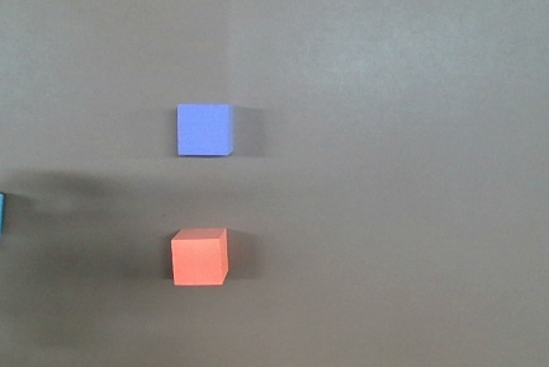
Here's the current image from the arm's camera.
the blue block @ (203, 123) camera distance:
583 mm
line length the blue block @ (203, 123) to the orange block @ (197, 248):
155 mm
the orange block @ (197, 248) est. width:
69 mm
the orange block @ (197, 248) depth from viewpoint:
616 mm
